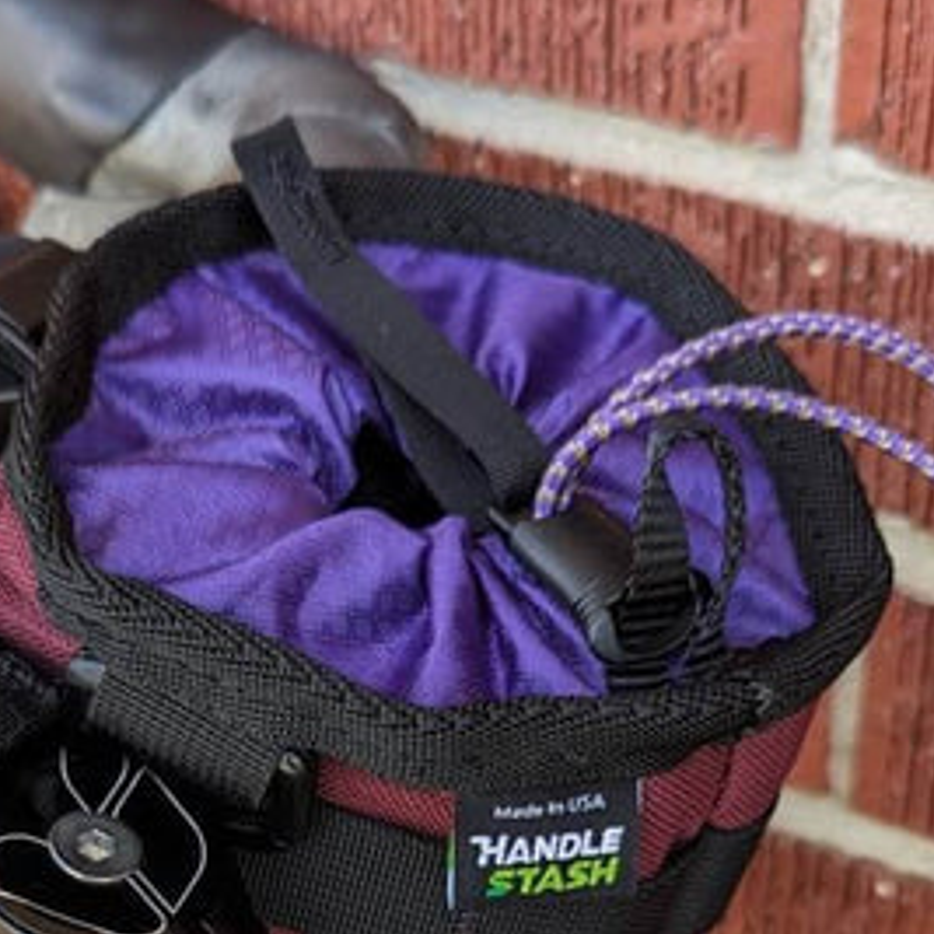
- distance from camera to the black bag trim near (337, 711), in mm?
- 484 mm
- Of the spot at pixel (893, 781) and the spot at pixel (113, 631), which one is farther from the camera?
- The spot at pixel (893, 781)
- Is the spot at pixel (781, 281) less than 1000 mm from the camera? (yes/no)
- Yes
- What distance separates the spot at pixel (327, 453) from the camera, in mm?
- 534 mm
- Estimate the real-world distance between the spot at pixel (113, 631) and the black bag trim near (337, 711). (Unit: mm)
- 32 mm
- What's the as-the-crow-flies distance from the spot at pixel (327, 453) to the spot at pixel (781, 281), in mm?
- 119 mm
